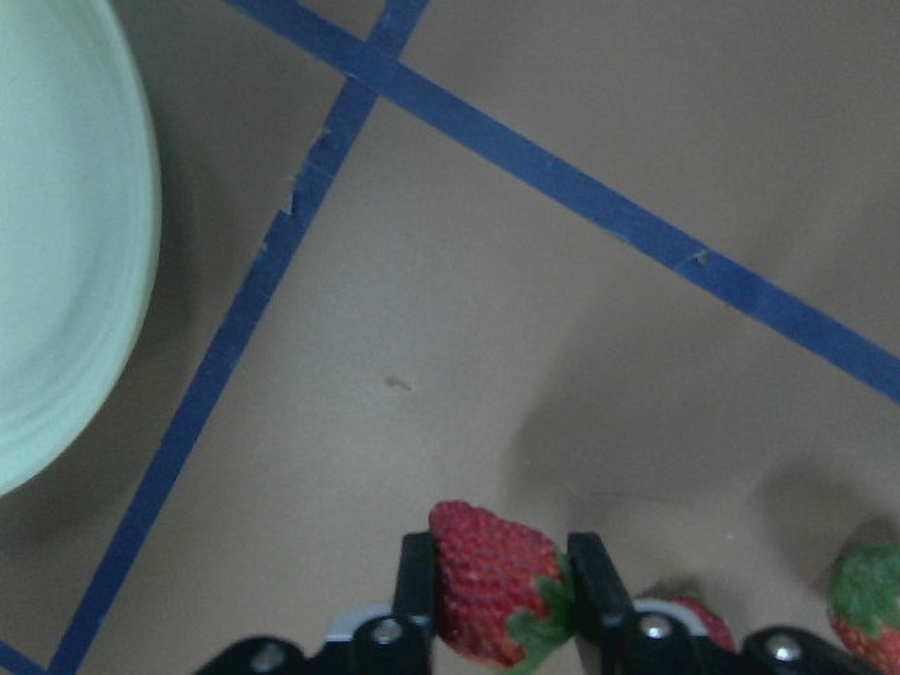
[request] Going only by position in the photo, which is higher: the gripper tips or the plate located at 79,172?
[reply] In the photo, the plate located at 79,172 appears higher than the gripper tips.
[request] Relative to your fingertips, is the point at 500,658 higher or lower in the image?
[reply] The point at 500,658 is lower in the image.
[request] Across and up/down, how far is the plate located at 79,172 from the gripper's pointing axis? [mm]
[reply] Shift 116mm to the left and 102mm up.
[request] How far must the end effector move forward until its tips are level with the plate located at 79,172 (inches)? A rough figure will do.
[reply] 1in forward.
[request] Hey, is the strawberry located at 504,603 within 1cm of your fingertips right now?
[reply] nope
